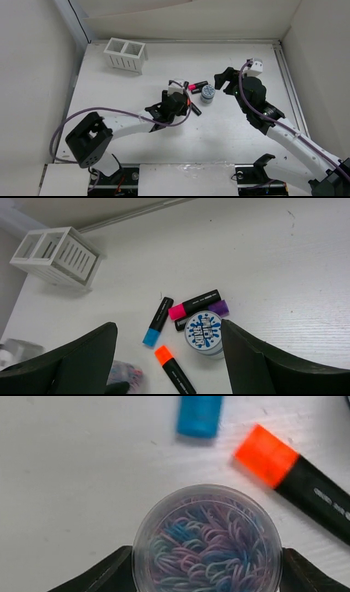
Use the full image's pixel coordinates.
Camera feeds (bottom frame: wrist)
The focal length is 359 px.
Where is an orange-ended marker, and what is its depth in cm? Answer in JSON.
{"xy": [311, 489], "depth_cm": 21.2}
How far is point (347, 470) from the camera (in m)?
0.23
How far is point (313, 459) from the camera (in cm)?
23.0
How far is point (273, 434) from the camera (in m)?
0.23
